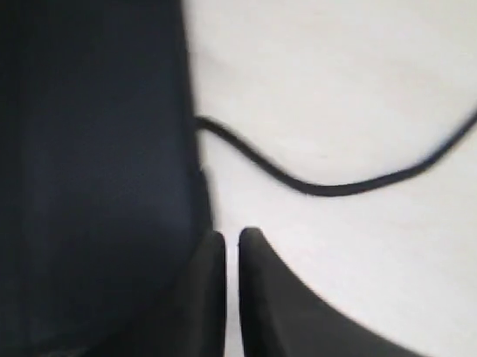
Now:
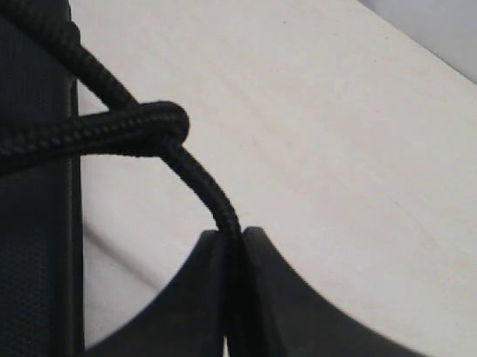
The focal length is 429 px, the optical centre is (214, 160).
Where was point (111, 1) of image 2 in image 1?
out of view
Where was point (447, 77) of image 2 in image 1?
out of view
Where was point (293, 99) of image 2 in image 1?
out of view
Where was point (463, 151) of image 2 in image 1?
out of view
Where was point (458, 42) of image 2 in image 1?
out of view
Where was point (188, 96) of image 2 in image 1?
out of view
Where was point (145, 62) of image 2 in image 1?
out of view
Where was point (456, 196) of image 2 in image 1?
out of view
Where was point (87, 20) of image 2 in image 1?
out of view
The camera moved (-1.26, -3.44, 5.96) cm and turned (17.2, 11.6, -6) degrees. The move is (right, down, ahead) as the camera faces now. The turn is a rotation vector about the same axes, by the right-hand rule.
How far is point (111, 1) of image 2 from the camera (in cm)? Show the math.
Same point in image 1: out of view, so can't triangulate
Depth by eye ≈ 27.8 cm
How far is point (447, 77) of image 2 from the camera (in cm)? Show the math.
Same point in image 1: out of view, so can't triangulate
Depth by eye ≈ 35.9 cm
